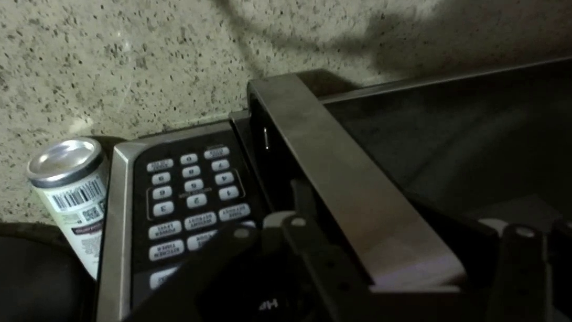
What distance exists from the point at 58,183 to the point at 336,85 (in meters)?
0.24

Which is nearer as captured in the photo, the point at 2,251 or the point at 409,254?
the point at 409,254

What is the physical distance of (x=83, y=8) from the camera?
0.26 m

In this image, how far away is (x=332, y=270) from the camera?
94 millimetres

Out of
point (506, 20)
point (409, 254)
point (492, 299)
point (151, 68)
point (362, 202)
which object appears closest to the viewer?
point (492, 299)

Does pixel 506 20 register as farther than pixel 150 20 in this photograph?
Yes

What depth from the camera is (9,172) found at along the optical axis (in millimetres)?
304

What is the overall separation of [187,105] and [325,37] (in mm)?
128

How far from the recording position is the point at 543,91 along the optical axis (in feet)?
1.02

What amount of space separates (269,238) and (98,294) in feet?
0.35

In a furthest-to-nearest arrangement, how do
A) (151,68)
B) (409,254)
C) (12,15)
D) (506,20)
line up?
(506,20) → (151,68) → (12,15) → (409,254)

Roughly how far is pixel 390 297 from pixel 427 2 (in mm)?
313

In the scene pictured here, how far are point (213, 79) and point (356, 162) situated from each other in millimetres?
183

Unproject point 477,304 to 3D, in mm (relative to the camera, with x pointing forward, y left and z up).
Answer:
(84, -42, -32)

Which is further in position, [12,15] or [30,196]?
[30,196]

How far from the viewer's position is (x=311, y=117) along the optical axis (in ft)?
0.68

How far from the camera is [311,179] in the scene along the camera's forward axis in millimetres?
162

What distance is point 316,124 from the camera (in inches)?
7.88

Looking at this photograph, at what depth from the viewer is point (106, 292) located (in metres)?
0.18

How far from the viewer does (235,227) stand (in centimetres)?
12.0

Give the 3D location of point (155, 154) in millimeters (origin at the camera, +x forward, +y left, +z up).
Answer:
(263, 89, 4)

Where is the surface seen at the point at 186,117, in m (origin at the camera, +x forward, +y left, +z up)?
(0.325, 0.083, 0.037)

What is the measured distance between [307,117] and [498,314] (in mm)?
144
